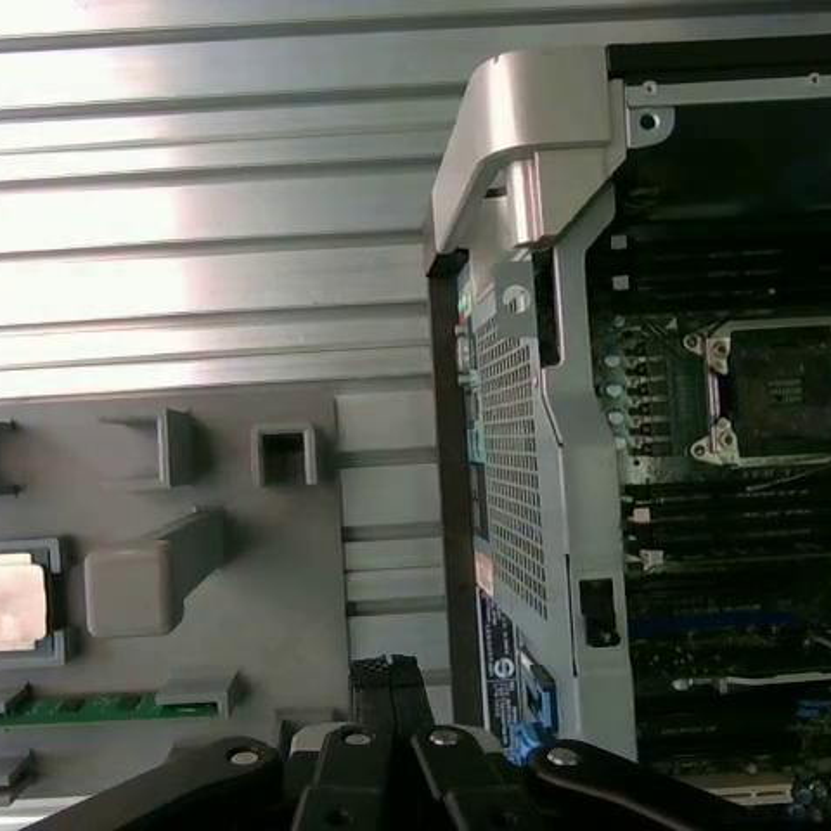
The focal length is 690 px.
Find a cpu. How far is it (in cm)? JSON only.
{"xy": [6, 606], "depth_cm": 34.5}
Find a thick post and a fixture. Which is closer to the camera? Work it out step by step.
Thick post: pixel (149, 580), depth ≈ 22.3 cm
Fixture: pixel (262, 587), depth ≈ 36.2 cm
Depths: 22.3 < 36.2
Closer: thick post
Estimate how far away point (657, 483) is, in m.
0.35
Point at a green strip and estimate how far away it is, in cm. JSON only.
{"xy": [80, 707], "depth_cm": 34.4}
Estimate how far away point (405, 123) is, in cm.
37.4
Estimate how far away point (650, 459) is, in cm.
34.9
